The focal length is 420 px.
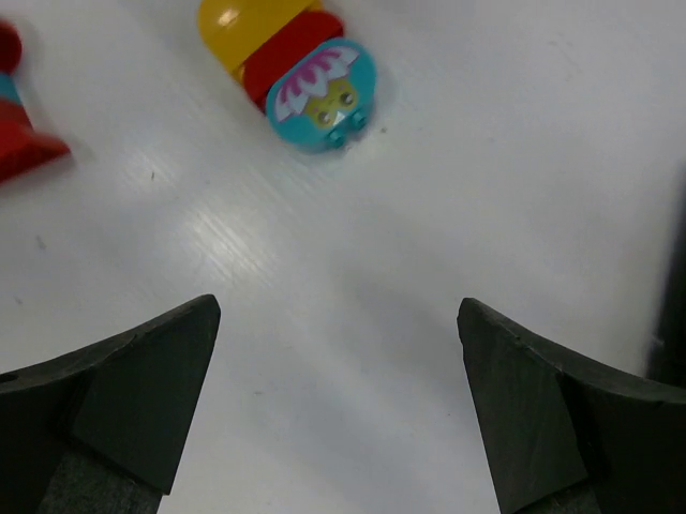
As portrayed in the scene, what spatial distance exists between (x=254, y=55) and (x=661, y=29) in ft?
0.752

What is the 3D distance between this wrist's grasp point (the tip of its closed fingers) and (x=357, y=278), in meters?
0.106

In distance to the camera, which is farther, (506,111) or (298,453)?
(298,453)

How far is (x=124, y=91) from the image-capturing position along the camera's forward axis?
0.820 ft

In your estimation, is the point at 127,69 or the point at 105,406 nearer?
the point at 105,406

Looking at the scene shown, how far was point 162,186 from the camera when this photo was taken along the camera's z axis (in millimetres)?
254

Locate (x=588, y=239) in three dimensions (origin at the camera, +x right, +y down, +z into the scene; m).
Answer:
(0.141, -0.009, 0.248)

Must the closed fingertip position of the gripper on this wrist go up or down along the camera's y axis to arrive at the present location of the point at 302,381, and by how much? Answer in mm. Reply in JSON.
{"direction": "down", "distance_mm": 60}

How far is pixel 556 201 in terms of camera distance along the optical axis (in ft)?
0.811

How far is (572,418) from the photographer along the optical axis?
71 millimetres

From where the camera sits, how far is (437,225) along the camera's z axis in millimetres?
250

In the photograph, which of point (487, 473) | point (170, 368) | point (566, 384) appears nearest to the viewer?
point (566, 384)

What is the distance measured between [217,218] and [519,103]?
191mm

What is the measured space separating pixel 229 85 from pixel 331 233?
0.107m

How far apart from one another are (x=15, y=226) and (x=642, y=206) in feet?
1.253

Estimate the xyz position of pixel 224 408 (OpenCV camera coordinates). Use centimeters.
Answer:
(-8.0, 9.7, 26.4)

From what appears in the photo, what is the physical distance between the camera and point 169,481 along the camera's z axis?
0.370ft

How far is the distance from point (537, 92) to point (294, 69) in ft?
0.460

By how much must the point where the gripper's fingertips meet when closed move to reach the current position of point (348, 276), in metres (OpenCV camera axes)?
(0.004, -0.005, 0.105)

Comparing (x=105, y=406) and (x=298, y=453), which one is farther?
(x=298, y=453)

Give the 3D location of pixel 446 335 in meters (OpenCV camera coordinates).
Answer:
(0.058, 0.049, 0.256)

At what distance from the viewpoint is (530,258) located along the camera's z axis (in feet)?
0.822

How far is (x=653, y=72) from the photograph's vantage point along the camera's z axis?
0.239 meters

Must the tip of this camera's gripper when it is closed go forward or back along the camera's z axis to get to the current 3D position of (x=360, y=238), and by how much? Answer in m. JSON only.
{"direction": "forward", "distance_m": 0.103}

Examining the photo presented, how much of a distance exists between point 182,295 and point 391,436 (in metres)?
0.157

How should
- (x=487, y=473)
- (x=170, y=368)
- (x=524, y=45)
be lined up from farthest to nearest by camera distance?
(x=487, y=473) → (x=524, y=45) → (x=170, y=368)

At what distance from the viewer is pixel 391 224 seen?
25.1cm
